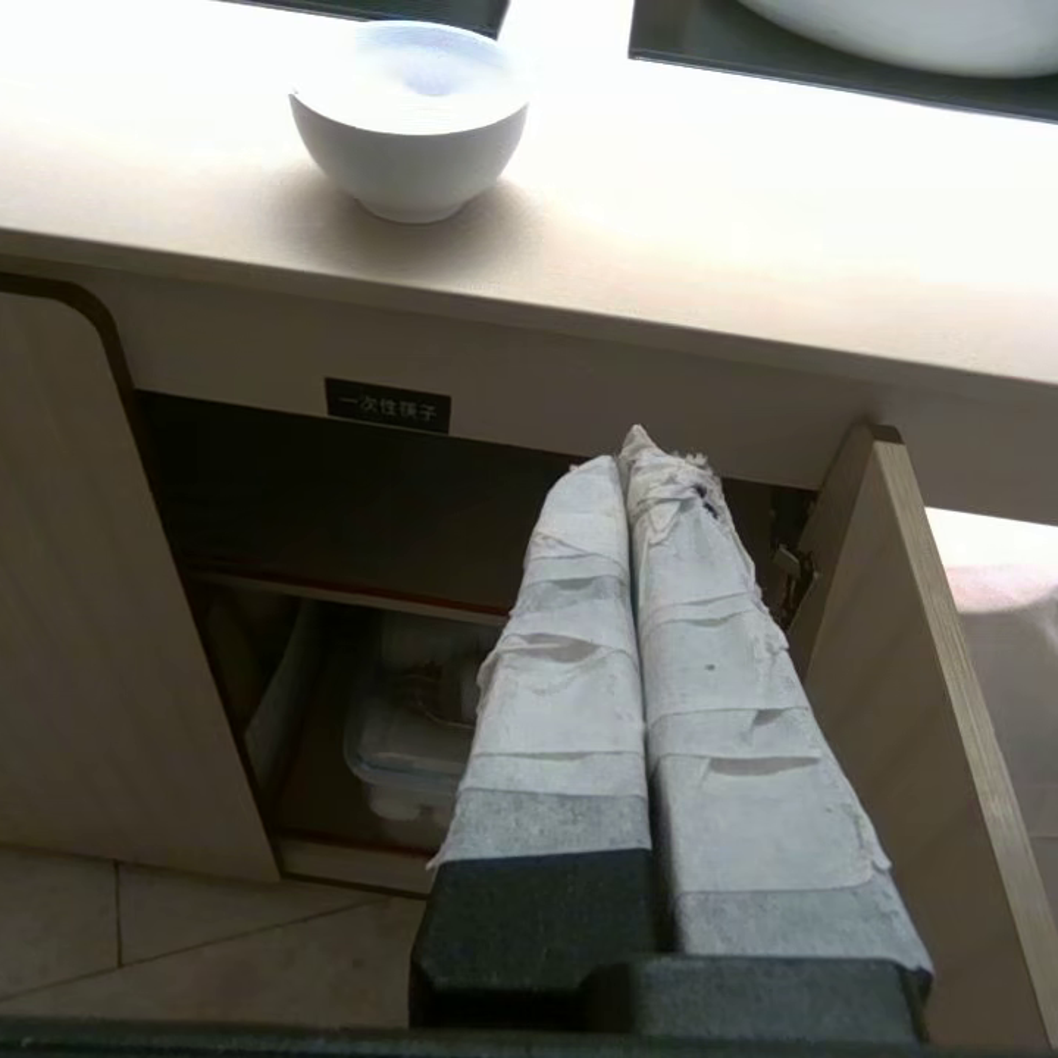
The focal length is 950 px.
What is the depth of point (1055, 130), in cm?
60.5
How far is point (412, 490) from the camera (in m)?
0.93
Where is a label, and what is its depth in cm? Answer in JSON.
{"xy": [363, 401], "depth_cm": 51.0}
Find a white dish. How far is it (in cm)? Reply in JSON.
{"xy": [409, 100], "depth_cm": 48.4}
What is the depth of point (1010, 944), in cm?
31.6
